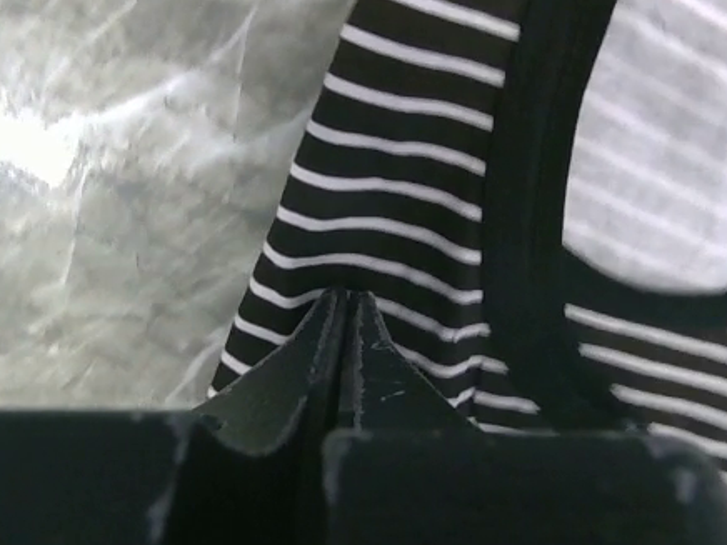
### please estimate depth for the point at <4, 272>
In centimeters, please. Tell me briefly.
The point at <4, 272> sits about 13.6 centimeters away.

### What is the true 3D distance from the point at <184, 135> to the point at <4, 272> in centimeters? Tell me briefly.
My estimate is 4.8 centimeters.

### Calculate the distance from the point at <387, 175> to the point at <712, 64>. In centimeters, please. Tell me briefly.
I get 7.7 centimeters.

### Depth reading at the point at <396, 107> in centimeters? Tell me briefly.
Around 13.3 centimeters.

### At what distance from the camera does the point at <712, 64> appear in centimeters? Tell me briefly.
14.1 centimeters, roughly.

### How far away does the point at <376, 209> sit from the point where this was shot in centimeters? Tell me briefly.
Maybe 14.2 centimeters.

### How far is the point at <184, 135> from me, looking through this camera in centimeters? Tell me briefly.
About 13.0 centimeters.

